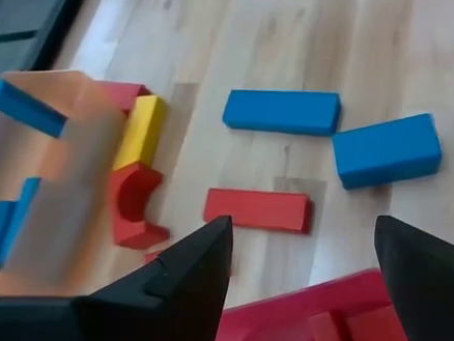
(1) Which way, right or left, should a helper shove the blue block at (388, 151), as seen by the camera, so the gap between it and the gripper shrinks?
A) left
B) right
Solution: A)
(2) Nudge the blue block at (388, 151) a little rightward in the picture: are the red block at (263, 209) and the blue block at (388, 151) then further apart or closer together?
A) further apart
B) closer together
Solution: A)
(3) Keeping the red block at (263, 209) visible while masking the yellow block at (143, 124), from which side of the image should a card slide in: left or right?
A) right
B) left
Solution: B)
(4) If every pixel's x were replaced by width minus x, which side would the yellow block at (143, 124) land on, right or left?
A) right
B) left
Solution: A)
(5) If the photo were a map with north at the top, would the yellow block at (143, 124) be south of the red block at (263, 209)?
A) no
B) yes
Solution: A)
